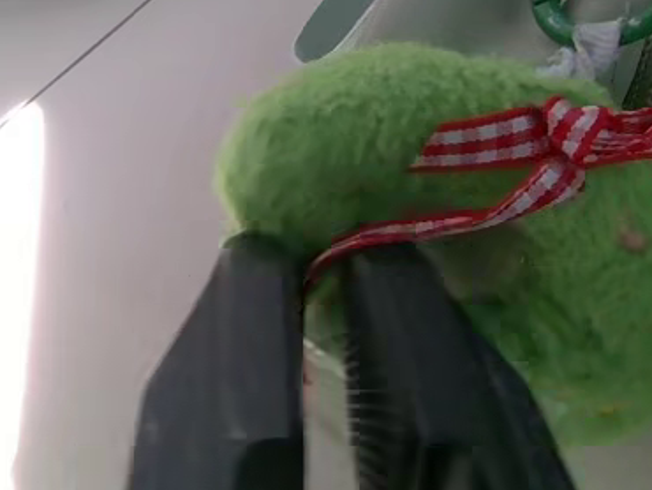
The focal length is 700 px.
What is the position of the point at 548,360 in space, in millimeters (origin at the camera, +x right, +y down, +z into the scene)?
(28, 15, 95)

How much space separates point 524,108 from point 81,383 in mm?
176

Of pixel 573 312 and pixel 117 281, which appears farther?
pixel 117 281

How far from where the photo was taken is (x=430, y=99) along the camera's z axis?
0.284 ft

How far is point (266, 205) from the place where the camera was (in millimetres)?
87

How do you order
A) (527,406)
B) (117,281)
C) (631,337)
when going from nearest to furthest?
(527,406)
(631,337)
(117,281)

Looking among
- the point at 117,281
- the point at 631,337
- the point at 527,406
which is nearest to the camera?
the point at 527,406

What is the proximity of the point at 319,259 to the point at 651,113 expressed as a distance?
0.144 ft

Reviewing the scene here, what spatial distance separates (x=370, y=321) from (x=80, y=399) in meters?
0.166

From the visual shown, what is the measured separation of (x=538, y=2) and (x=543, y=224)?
42 mm

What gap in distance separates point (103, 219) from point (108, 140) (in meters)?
0.040

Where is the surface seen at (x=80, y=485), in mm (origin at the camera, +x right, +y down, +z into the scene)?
(-71, 69, 199)

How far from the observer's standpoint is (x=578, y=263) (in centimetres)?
9.2

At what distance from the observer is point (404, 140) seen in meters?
0.086

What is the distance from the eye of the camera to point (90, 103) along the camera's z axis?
28.7cm

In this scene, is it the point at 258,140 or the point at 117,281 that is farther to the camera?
the point at 117,281

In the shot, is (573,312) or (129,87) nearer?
(573,312)

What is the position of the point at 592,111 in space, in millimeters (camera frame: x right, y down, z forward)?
(31, -16, 85)

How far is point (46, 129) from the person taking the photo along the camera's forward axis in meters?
0.278

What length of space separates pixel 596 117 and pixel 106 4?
294mm

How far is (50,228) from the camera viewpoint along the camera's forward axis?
0.820 feet

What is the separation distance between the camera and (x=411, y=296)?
0.250 feet

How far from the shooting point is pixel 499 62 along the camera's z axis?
0.301 ft
